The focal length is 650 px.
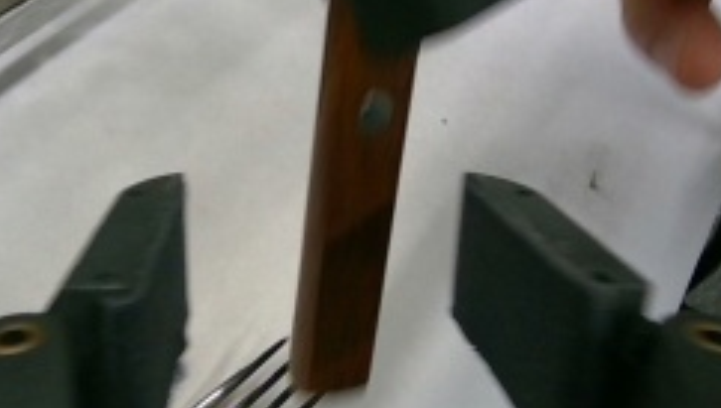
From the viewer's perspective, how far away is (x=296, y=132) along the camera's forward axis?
0.228 metres

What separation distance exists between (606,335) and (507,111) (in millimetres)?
197

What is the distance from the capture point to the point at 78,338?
6.8 centimetres

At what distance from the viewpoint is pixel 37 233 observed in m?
0.182

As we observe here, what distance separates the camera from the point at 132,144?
20.6cm

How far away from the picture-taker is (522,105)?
0.268m

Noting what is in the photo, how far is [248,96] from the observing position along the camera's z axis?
0.751 feet

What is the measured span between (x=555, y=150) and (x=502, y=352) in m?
0.182

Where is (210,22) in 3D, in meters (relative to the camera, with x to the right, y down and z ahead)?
(-0.058, -0.070, 0.239)

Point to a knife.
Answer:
(353, 165)

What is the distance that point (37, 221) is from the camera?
7.24 inches

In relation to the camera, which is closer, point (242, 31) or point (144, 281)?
point (144, 281)

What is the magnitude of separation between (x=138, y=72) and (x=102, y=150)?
0.113 ft

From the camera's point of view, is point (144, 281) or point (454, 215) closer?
point (144, 281)

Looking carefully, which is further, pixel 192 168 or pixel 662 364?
pixel 192 168

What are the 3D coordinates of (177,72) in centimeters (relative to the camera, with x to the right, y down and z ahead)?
(-6.6, -4.7, 22.4)

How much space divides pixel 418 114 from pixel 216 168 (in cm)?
8.2

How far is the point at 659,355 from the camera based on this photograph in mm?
73
